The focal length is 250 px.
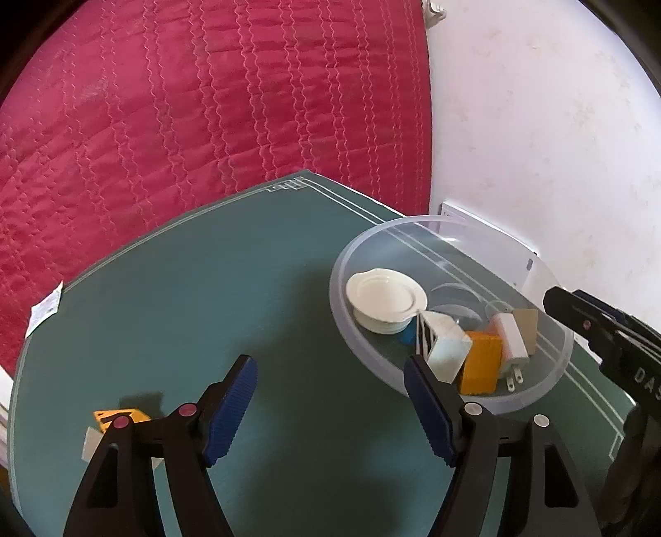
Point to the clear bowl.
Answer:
(372, 363)

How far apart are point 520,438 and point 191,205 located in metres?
0.608

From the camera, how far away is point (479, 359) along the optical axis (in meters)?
0.152

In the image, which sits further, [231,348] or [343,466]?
[231,348]

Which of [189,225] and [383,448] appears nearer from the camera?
[383,448]

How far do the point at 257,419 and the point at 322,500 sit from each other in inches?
2.89

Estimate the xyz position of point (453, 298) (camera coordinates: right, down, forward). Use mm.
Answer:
(115, 7, 223)

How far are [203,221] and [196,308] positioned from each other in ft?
0.757

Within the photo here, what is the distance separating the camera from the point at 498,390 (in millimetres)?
149

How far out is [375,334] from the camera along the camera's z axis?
0.194m

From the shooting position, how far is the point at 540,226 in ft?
1.793

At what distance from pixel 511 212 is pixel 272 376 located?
0.809 m

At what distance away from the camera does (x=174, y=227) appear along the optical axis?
409 millimetres

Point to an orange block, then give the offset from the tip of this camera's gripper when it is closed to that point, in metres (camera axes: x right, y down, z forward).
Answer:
(481,365), offset (0.105, 0.018, 0.021)

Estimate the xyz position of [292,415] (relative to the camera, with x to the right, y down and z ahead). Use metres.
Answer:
(-0.028, 0.087, 0.162)

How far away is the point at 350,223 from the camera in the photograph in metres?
0.342

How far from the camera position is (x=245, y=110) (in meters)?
0.421

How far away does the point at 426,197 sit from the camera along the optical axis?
2.840 feet

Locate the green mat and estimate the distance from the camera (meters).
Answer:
(173,314), 0.243 meters

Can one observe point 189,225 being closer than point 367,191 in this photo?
Yes
